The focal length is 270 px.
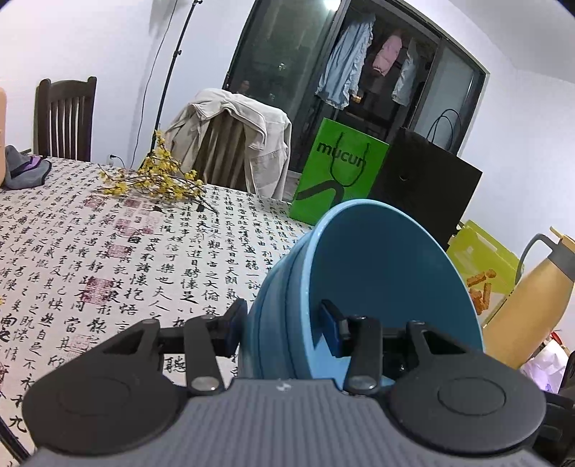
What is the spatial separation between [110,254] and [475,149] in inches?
126.54

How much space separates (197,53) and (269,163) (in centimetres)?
103.1

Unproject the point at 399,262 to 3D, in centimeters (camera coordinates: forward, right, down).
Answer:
(17.9, 8.1, 1.7)

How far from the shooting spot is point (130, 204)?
0.507 m

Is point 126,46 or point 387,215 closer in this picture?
point 387,215

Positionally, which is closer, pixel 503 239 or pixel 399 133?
pixel 399 133

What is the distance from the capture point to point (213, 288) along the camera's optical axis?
393 millimetres

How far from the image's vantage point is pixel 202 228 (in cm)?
52.9

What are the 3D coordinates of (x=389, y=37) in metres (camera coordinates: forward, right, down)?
(2.099, 1.109, -2.136)

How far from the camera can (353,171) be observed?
2.146 ft

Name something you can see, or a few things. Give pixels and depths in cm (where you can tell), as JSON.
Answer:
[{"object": "green paper bag", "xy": [338, 176], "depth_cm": 66.3}, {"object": "calligraphy tablecloth", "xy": [108, 258], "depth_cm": 35.5}, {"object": "gold thermos", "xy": [532, 297]}, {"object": "jacket-draped chair", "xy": [230, 143], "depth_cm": 128.5}, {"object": "black bag", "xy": [427, 187], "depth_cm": 62.6}]

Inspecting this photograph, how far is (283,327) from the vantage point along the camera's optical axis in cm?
9.1

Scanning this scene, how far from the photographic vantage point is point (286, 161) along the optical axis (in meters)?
1.379

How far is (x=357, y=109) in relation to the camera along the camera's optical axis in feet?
9.386

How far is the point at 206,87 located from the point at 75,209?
160.0 centimetres

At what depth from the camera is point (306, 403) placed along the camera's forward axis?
5.4 centimetres

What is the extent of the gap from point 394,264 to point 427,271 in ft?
0.083

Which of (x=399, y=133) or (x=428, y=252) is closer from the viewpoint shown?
(x=428, y=252)
